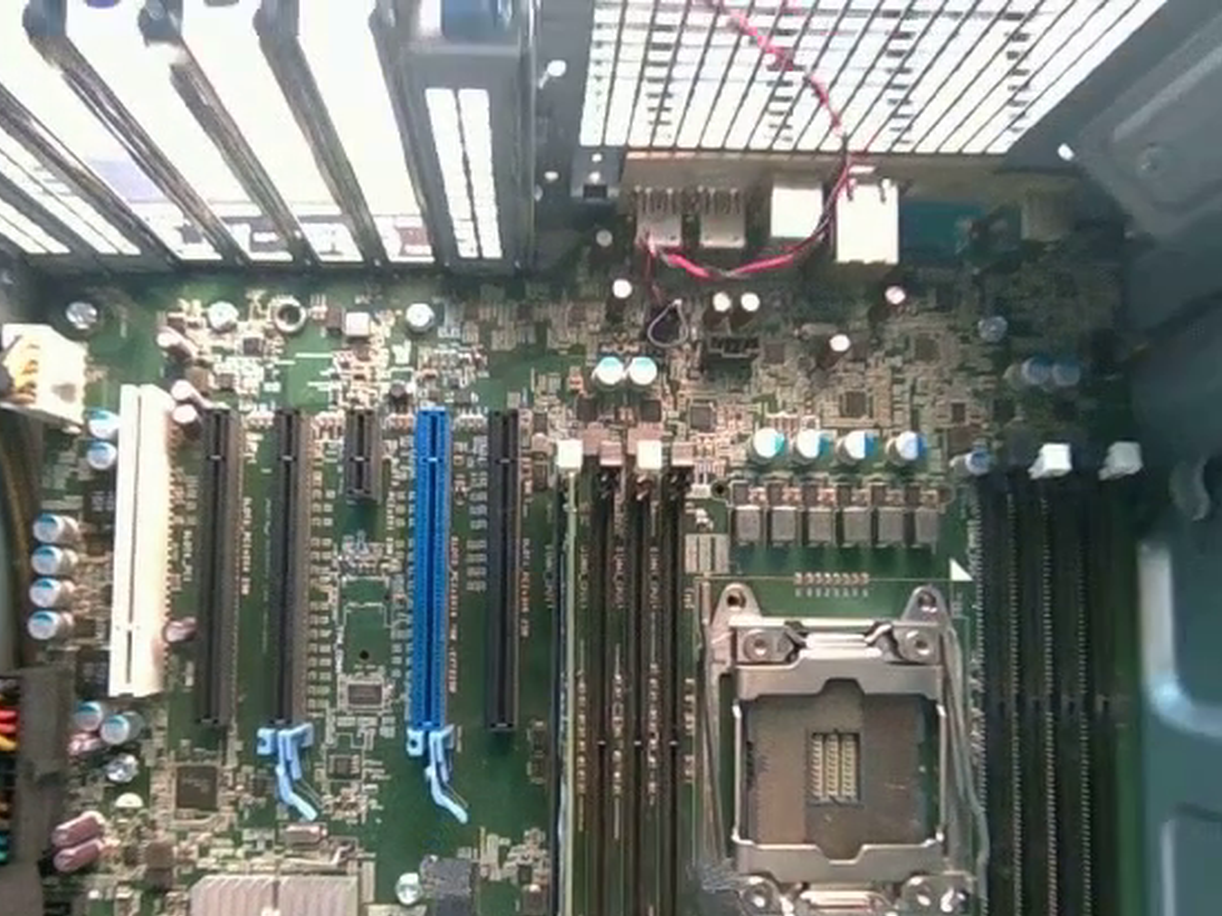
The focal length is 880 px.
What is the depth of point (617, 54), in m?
0.19
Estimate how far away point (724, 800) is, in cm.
25.1
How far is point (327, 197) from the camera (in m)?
0.22
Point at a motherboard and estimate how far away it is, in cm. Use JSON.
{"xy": [510, 619], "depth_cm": 25.0}
